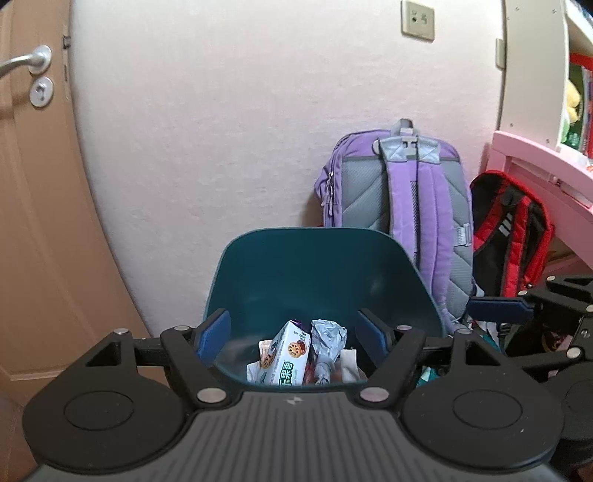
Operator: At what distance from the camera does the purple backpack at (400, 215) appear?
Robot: 434mm
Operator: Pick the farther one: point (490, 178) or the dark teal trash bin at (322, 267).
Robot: Point (490, 178)
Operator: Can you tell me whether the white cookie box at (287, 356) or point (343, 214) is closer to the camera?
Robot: The white cookie box at (287, 356)
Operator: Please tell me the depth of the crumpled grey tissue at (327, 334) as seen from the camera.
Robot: 421mm
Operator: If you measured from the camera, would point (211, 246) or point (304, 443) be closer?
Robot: Point (304, 443)
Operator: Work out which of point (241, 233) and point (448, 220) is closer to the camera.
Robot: Point (448, 220)
